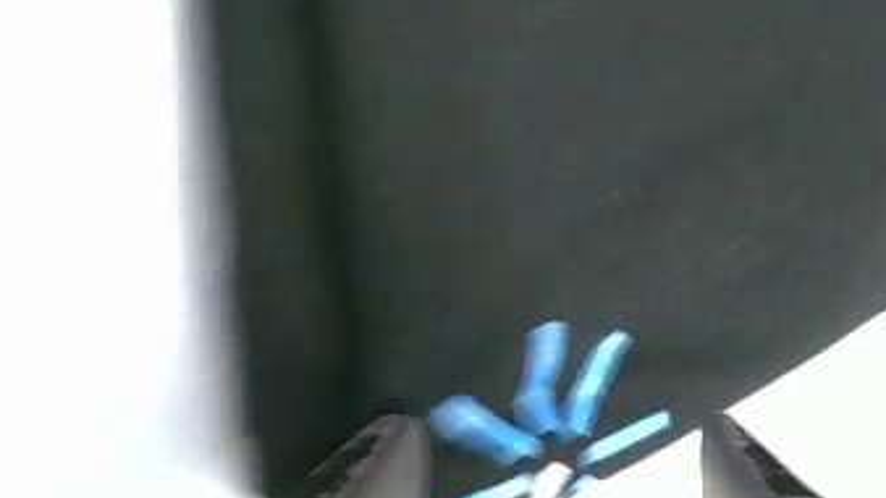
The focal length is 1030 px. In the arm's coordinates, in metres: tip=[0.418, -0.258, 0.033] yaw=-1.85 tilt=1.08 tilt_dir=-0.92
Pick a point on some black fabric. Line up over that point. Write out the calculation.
Black fabric: at (646, 11)
Spot straight below the gripper: (459, 412)
Gap right in the picture ≈ 0.040 m
Gap up in the picture ≈ 0.067 m
Picture right, in the arm's axes = (cos(yaw), sin(yaw)) = (cos(-1.85), sin(-1.85)) = (-0.276, -0.961)
Picture up, in the arm's axes = (-sin(yaw), cos(yaw)) = (0.961, -0.276)
Move = gap right × picture right + gap up × picture up = 0.040 × (-0.276, -0.961) + 0.067 × (0.961, -0.276) = (0.053, -0.057) m
New position = tip + move = (0.418, -0.258) + (0.053, -0.057) = (0.471, -0.315) m
Distance to move = √(0.053² + (-0.057)²) = 0.078 m
Already lined up (within 0.02 m)? 0.078 ≥ 0.02, so no
